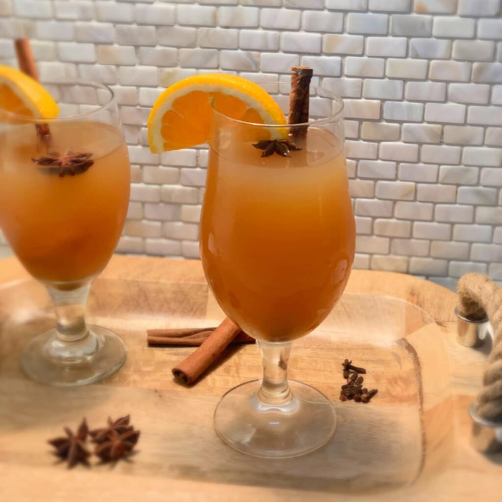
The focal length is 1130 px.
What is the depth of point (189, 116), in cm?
59.0
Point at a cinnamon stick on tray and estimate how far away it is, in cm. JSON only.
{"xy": [188, 336], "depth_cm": 68.9}
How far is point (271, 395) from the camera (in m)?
0.63
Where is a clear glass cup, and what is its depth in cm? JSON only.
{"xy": [278, 263], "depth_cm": 55.4}
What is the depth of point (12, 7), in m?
0.74
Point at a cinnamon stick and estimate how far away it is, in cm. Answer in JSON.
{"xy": [32, 72], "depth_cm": 62.2}
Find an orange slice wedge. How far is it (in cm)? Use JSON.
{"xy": [197, 111], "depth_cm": 58.7}
